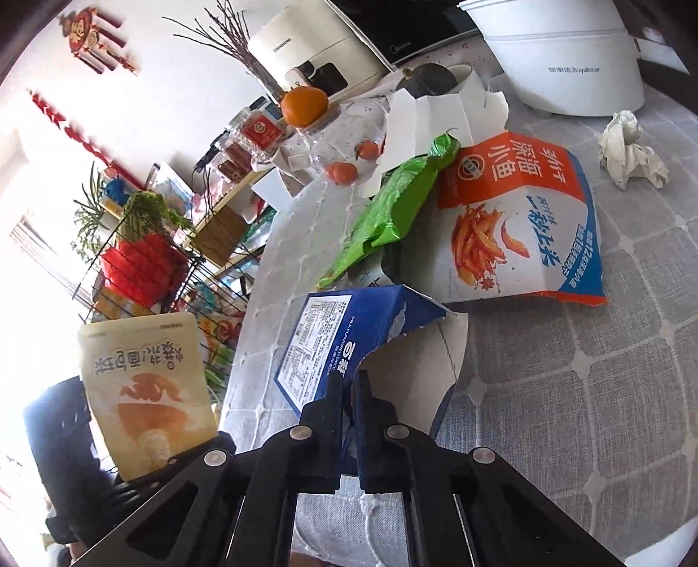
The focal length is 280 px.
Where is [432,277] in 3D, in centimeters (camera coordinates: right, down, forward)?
(5.9, -0.5, 18.9)

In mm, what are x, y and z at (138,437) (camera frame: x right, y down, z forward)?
(-134, 94, 116)

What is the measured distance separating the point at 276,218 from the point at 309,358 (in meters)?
0.484

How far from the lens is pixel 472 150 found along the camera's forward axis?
184mm

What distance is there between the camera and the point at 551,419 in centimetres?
11.0

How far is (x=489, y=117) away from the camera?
0.232 metres

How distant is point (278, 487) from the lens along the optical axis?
51 millimetres

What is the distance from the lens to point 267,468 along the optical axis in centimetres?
5.8

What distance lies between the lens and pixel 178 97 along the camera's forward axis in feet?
2.504

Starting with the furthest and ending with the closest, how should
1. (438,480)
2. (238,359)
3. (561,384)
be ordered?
1. (238,359)
2. (561,384)
3. (438,480)

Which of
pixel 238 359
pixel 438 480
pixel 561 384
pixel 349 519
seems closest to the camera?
pixel 438 480

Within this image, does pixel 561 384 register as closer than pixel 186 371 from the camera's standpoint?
Yes

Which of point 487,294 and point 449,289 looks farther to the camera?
point 449,289

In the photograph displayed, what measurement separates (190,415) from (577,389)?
0.243 m

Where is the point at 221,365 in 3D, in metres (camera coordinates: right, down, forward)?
(-0.256, 0.160, 0.493)

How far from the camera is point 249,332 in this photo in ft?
1.195

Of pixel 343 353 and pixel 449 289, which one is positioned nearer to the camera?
pixel 343 353

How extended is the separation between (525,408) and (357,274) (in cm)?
15.6

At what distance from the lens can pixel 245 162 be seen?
765mm

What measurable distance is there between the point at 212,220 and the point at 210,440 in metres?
1.019

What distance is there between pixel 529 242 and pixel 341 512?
0.216 metres

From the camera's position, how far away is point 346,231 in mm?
366

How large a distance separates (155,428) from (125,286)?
388 mm
